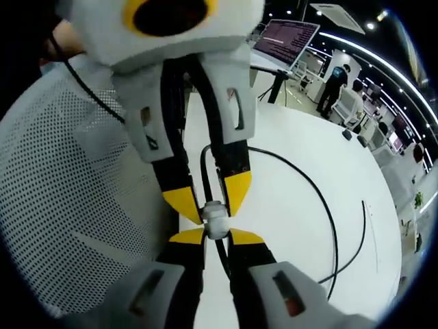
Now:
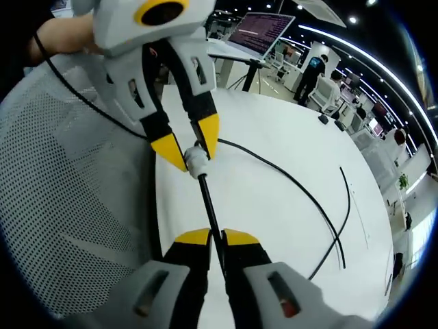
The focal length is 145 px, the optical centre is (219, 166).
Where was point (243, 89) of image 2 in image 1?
[269, 101]
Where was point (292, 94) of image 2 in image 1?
[315, 105]
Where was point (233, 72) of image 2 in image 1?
[257, 81]
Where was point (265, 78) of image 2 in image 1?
[289, 88]
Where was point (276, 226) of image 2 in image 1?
[295, 250]
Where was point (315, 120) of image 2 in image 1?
[339, 136]
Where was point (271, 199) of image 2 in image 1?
[293, 222]
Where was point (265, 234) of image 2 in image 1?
[284, 258]
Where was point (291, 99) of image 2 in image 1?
[314, 110]
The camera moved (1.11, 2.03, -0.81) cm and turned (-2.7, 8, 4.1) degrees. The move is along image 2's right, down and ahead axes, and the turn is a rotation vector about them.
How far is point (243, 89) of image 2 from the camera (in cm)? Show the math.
Same point in image 1: (269, 101)
Lens distortion: too large to triangulate
Depth by eye ≈ 65.5 cm
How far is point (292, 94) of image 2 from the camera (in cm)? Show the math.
Same point in image 1: (315, 105)
Lens distortion: too large to triangulate
Depth by eye ≈ 342.8 cm
